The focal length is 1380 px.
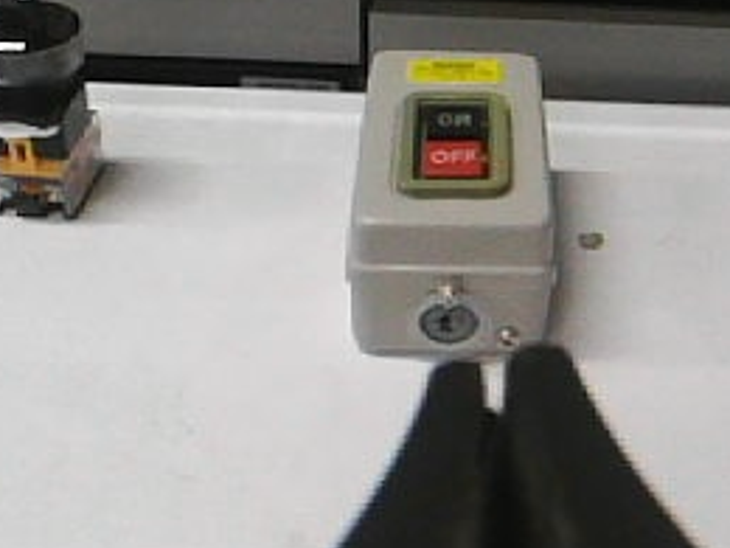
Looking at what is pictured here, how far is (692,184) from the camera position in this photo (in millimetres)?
487

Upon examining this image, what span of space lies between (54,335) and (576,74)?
227 millimetres

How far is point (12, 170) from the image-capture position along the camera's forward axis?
46.0 centimetres

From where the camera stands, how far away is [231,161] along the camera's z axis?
0.500m

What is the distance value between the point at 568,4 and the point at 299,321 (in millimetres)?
180

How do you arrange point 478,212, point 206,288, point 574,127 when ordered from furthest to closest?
point 574,127, point 206,288, point 478,212

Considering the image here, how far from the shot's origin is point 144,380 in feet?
1.342

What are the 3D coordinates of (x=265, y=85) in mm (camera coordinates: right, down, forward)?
(-40, -74, 548)

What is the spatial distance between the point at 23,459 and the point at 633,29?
0.901ft

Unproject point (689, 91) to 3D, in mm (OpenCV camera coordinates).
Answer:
(128, -71, 536)

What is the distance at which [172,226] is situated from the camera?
468 mm

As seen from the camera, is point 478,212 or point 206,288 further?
point 206,288

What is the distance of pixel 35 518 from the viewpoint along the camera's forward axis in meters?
0.370

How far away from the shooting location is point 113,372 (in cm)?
41.2

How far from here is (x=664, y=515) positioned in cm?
8.6

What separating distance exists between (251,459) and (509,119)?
5.02 inches

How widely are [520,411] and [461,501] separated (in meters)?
0.013

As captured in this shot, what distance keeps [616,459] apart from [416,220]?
291 millimetres

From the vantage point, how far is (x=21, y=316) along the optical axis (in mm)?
432

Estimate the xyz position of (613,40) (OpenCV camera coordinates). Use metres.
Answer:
(0.096, -0.090, 0.525)

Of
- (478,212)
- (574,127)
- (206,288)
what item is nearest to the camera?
(478,212)

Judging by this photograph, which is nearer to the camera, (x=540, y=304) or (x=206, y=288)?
(x=540, y=304)
